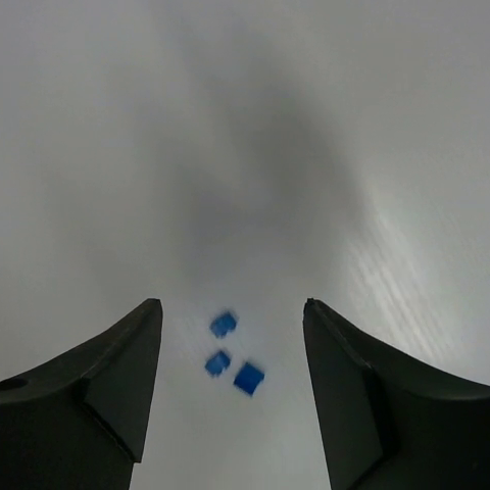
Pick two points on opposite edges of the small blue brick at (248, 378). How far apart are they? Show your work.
Actual size ≈ 1.8 cm
Opposite edges: (241, 389), (256, 368)
Apparent size = √((256 − 241)² + (389 − 368)²) = 26 px
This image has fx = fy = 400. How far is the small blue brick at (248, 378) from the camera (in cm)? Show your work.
Distance from the camera = focal length × actual size ÷ apparent size = 400 × 1.8 ÷ 26 = 27.7 cm
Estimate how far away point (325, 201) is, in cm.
24.9
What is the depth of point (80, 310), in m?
0.294
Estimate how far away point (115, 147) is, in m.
0.270
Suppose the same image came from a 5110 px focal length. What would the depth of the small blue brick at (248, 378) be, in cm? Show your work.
Distance from the camera = focal length × actual size ÷ apparent size = 5110 × 1.8 ÷ 26 = 353.8 cm
